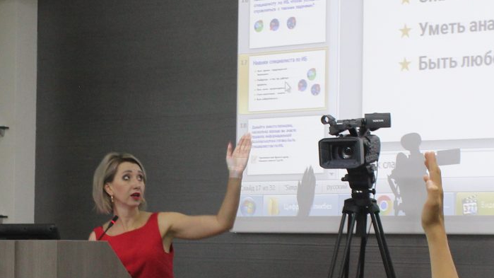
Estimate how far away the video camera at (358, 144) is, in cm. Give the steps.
Endpoints: (322, 121), (390, 121)
Physical size ≈ 25.0 cm
Size in the image = 390 - 322 = 68 px
Focal length ≈ 1240 px
Depth = focal length · physical size / size in the image = 1240 · 25.0 / 68 = 455.9 cm
